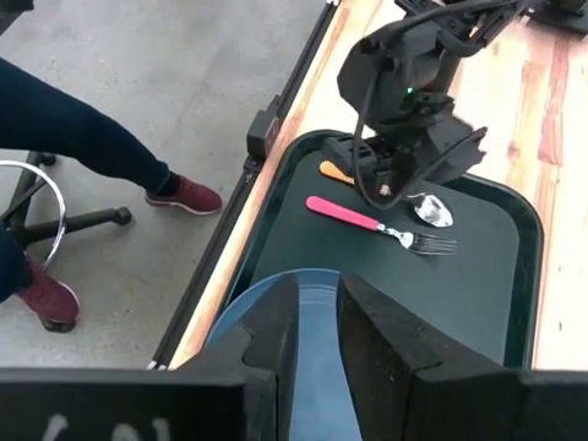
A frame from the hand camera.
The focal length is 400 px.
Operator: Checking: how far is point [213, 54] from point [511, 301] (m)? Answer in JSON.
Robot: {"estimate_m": 1.596}
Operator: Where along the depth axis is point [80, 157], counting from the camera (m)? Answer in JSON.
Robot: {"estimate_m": 0.984}
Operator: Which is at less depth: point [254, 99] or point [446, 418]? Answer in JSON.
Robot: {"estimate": "point [446, 418]"}
